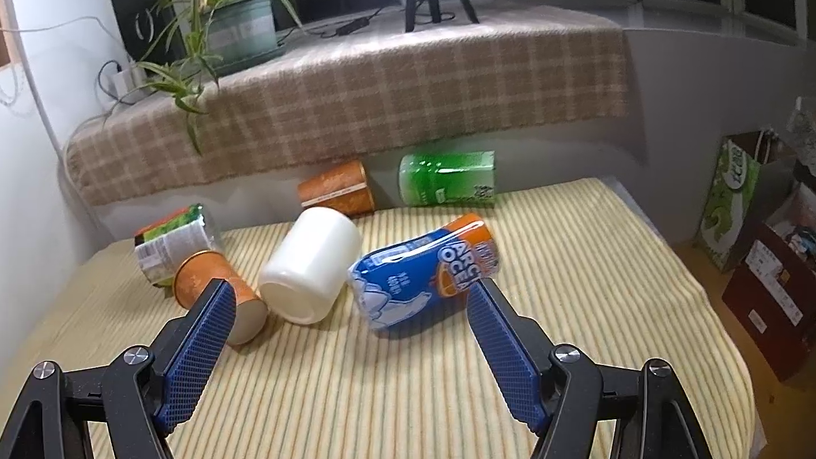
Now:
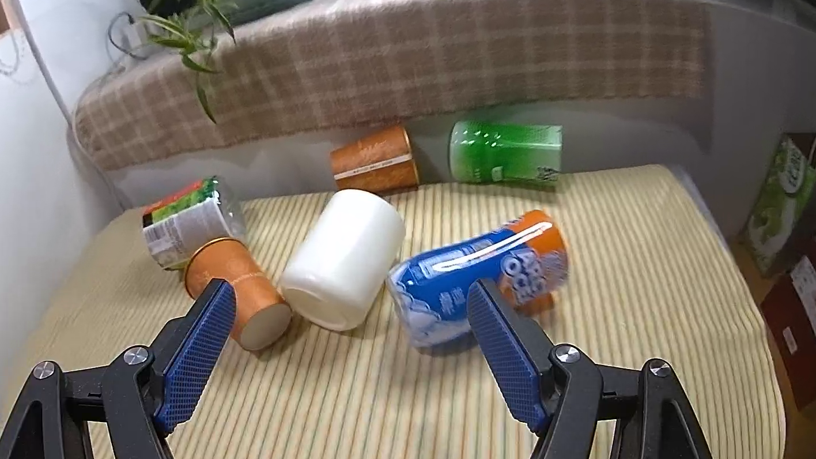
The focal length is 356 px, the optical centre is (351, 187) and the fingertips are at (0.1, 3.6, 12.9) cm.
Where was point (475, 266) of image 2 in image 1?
[418, 256]
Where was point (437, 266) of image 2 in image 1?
[386, 258]
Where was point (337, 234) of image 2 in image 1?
[307, 240]
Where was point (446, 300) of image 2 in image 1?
[393, 282]
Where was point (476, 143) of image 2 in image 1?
[421, 171]
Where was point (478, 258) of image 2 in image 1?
[420, 251]
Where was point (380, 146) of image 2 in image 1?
[339, 177]
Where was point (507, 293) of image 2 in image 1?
[445, 277]
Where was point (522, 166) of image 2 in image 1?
[462, 186]
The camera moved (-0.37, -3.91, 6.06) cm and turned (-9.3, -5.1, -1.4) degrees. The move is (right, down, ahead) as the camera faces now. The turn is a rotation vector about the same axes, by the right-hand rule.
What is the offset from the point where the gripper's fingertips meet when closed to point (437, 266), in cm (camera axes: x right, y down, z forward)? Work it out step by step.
Same point in image 1: (386, 258)
Lens distortion: small
Corrected for the turn = (386, 258) rotated by (9.3, 5.1, 1.4) degrees = (416, 201)
Shift in y = 201 - 266 = -65 px
Pixels from centre = 201 - 187 = 14 px
Depth = (focal length × move down - pixels from centre × move ahead) / shift = (356 × (-3.91) - 14 × 6.06) / (-65) = (-1391.96 - 84.84) / (-65) = -1476.8 / (-65) = 22.7 cm
Right of the camera ≈ 5.7 cm
Down from the camera ≈ 5.2 cm
From the fingertips = (right, down, depth) - fingertips = (5.7, 5.2, 22.7) - (0.1, 3.6, 12.9) = (5.6, 1.6, 9.8) cm
If I closed now, would that point be between the fingertips? no
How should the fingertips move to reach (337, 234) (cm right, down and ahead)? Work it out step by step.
Same point in image 1: (307, 240)
Lens distortion: small
Corrected for the turn = (307, 240) rotated by (9.3, 5.1, 1.4) degrees = (339, 181)
Shift in y = 181 - 234 = -53 px
Pixels from centre = 181 - 187 = -6 px
Depth = (focal length × move down - pixels from centre × move ahead) / shift = (356 × (-3.91) - (-6) × 6.06) / (-53) = (-1391.96 - (-36.36)) / (-53) = -1355.6 / (-53) = 25.6 cm
Right of the camera = (x - centre x) × depth / focal length = (337 - 351) × 25.6 / 356 = -1.0 cm
Down from the camera = (y - centre y) × depth / focal length = (234 - 187) × 25.6 / 356 = 3.4 cm
From the fingertips = (right, down, depth) - fingertips = (-1.0, 3.4, 25.6) - (0.1, 3.6, 12.9) = (-1.1, -0.2, 12.7) cm
If I closed now, would that point be between the fingertips? no
